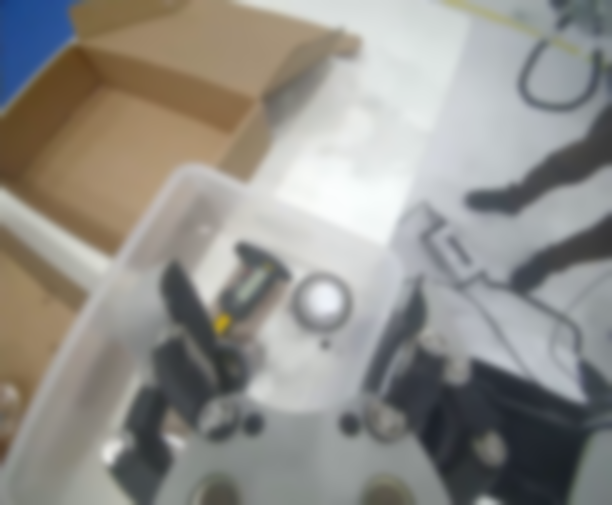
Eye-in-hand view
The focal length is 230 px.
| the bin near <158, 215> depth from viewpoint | 0.17 m. |
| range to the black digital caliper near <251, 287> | 0.24 m. |
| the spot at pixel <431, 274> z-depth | 0.99 m. |
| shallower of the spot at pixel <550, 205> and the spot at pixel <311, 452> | The spot at pixel <311, 452>. |
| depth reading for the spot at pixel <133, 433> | 0.06 m. |
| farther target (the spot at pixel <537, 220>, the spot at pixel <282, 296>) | The spot at pixel <537, 220>. |
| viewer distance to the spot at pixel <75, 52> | 0.28 m. |
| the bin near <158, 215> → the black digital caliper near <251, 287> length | 0.11 m. |
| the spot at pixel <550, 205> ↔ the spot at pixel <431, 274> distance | 0.79 m. |
